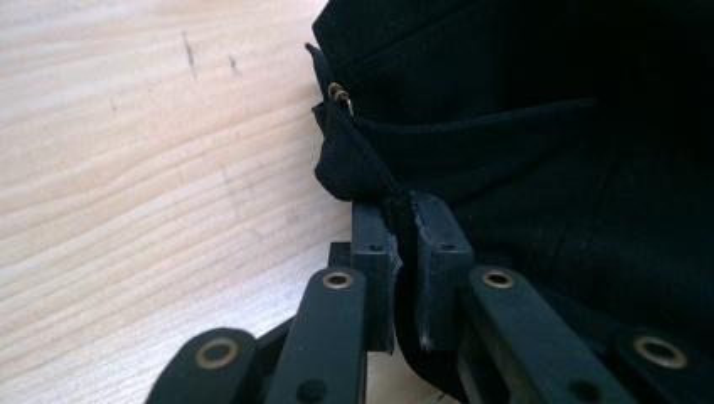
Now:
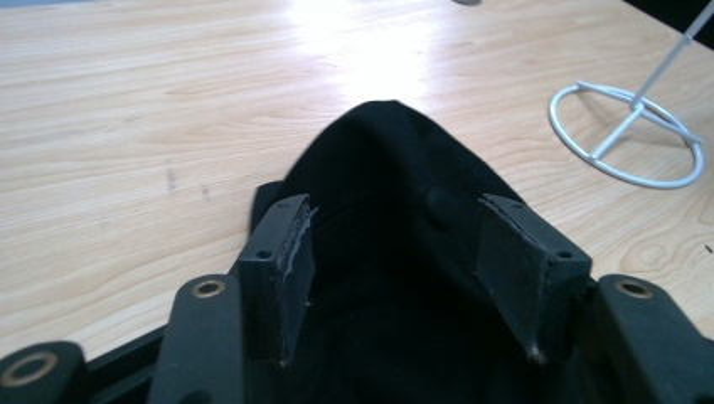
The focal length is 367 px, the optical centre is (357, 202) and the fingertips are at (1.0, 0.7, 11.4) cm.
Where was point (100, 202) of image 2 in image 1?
[108, 84]
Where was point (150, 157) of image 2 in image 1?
[163, 30]
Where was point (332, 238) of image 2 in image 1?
[416, 72]
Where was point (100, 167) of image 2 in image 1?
[104, 45]
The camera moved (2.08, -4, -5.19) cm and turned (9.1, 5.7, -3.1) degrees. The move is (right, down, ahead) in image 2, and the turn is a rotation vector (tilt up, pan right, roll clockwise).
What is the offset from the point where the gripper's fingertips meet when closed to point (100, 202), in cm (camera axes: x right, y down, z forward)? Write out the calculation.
In image 1: (108, 84)
Lens distortion: small
With the camera's turn undone = (108, 84) rotated by (-9.1, -5.7, 3.1) degrees = (68, 125)
Shift in y = 125 - 202 = -77 px
Pixels from centre = 125 - 202 = -77 px
Depth = (focal length × move down - pixels from centre × move ahead) / shift = (367 × (-4) - (-77) × (-5.19)) / (-77) = (-1468 - 399.63) / (-77) = -1867.63 / (-77) = 24.3 cm
Right of the camera ≈ -17.2 cm
Down from the camera ≈ 0.0 cm
From the fingertips = (right, down, depth) - fingertips = (-17.2, 0.0, 24.3) - (1.0, 0.7, 11.4) = (-18.2, -0.7, 12.9) cm
Between the fingers? no
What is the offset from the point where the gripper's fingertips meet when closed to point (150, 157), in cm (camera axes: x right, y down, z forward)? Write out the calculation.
In image 1: (163, 30)
Lens distortion: small
With the camera's turn undone = (163, 30) rotated by (-9.1, -5.7, 3.1) degrees = (136, 78)
Shift in y = 78 - 157 = -79 px
Pixels from centre = 78 - 202 = -124 px
Depth = (focal length × move down - pixels from centre × move ahead) / shift = (367 × (-4) - (-124) × (-5.19)) / (-79) = (-1468 - 643.56) / (-79) = -2111.56 / (-79) = 26.7 cm
Right of the camera = (x - centre x) × depth / focal length = (150 - 357) × 26.7 / 367 = -15.1 cm
Down from the camera = (y - centre y) × depth / focal length = (157 - 202) × 26.7 / 367 = -3.3 cm
From the fingertips = (right, down, depth) - fingertips = (-15.1, -3.3, 26.7) - (1.0, 0.7, 11.4) = (-16.1, -4.0, 15.3) cm
Between the fingers? no
